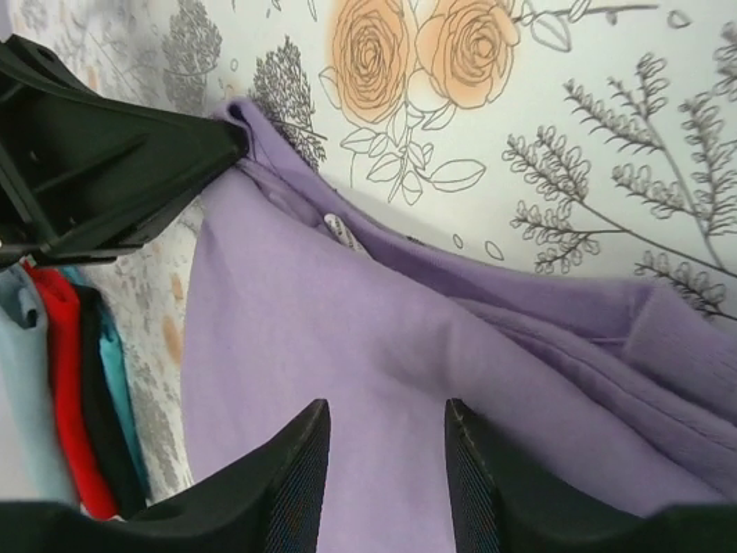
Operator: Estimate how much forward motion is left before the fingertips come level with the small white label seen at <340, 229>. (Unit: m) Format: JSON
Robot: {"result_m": 0.077}
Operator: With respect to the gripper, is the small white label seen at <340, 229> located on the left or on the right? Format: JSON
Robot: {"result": "left"}
